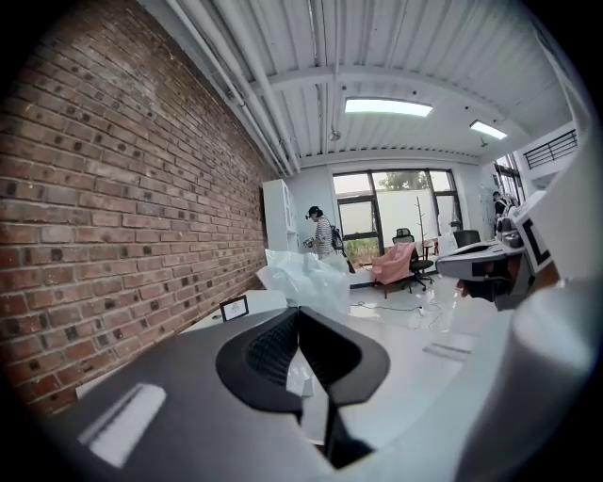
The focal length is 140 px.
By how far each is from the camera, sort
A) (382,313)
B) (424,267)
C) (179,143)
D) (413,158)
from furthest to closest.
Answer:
(413,158) → (424,267) → (382,313) → (179,143)

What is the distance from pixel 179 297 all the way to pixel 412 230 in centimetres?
409.4

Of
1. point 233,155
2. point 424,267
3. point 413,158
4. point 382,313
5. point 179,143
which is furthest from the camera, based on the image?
point 413,158

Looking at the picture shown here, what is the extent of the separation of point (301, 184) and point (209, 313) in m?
2.878

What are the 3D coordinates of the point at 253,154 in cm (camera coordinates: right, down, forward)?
(-57.7, -110.0, 165.5)

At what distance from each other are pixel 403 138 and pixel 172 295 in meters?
4.049

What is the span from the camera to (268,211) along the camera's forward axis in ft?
5.557

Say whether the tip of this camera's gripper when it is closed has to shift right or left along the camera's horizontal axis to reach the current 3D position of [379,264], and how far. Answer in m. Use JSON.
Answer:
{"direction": "right", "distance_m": 1.471}

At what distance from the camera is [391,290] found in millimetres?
2338

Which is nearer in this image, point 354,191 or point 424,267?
point 424,267

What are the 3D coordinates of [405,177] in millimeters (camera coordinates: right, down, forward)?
(2724, -1568, 2946)

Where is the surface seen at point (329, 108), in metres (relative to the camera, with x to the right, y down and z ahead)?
(0.442, -1.860, 1.581)

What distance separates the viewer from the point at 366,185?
3.085m

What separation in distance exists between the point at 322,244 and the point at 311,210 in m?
0.604

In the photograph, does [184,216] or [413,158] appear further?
[413,158]

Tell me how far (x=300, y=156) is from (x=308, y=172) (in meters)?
0.405

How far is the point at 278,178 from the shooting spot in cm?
282.5

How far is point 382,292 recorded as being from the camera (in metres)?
2.348

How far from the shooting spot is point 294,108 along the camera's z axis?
61.58 inches

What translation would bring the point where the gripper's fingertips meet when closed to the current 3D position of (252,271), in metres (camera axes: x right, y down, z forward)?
(-0.464, 0.269, 1.239)

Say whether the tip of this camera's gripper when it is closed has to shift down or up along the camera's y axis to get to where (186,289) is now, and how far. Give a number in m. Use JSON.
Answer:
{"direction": "down", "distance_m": 0.207}

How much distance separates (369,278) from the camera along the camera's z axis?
278.9cm

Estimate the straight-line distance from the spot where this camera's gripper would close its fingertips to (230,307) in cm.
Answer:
70.5

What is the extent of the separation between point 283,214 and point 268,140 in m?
1.118

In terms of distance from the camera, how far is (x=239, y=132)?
1281 millimetres

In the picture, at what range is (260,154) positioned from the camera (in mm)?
1885

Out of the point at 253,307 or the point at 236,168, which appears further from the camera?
the point at 236,168
